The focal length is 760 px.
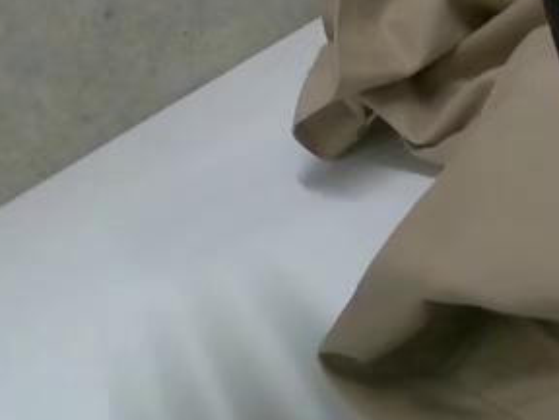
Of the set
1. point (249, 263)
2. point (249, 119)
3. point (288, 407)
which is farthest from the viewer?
point (249, 119)

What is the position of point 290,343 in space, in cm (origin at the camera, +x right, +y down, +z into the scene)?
(0.4, 5.2, 30.2)

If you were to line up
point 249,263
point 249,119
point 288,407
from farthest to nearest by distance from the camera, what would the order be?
point 249,119 > point 249,263 > point 288,407

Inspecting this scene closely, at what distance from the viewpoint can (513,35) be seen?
0.34m

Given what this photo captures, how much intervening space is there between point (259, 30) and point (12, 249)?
11.97 inches

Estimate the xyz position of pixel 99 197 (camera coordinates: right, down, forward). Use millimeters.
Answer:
(-137, -10, 573)

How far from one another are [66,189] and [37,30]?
14.5 cm

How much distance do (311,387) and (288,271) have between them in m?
0.09

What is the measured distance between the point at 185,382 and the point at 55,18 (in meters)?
0.44

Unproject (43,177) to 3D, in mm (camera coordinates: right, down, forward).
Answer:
(-217, -29, 689)

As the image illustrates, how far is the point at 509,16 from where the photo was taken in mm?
341

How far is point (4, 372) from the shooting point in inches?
15.51

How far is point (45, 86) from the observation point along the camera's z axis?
0.67 metres

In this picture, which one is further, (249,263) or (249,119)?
(249,119)

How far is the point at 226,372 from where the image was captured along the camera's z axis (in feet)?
1.00

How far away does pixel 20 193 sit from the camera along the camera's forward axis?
2.254 feet

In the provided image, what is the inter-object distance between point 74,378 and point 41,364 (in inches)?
1.45

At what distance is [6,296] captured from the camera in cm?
48.5

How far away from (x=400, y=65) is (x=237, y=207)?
134mm

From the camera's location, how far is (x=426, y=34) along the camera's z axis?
1.137 feet

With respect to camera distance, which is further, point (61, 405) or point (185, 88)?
point (185, 88)

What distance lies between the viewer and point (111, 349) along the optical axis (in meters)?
0.36

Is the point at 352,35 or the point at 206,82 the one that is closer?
the point at 352,35
